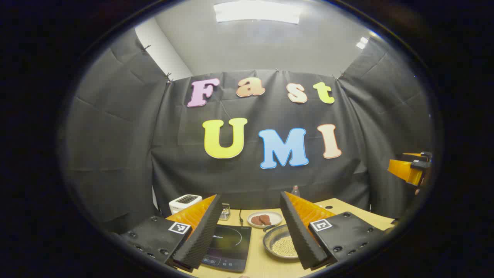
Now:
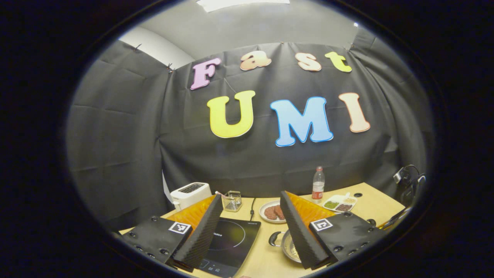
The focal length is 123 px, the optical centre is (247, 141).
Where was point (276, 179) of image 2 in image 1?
[259, 194]
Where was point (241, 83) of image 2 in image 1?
[236, 109]
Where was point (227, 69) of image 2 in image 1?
[224, 92]
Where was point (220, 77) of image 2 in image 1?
[217, 99]
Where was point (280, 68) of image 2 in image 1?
[272, 97]
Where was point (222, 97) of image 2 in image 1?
[217, 121]
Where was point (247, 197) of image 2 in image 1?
[234, 209]
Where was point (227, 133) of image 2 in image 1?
[220, 154]
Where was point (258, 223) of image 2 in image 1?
[249, 228]
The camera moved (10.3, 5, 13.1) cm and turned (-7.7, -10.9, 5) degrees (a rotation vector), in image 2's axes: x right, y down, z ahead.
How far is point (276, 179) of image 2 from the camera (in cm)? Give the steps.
Match in image 1: (259, 194)
Lens distortion: too large to triangulate
Depth by eye ≈ 73.2 cm
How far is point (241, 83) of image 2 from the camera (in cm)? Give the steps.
Match in image 1: (236, 109)
Lens distortion: too large to triangulate
Depth by eye ≈ 81.3 cm
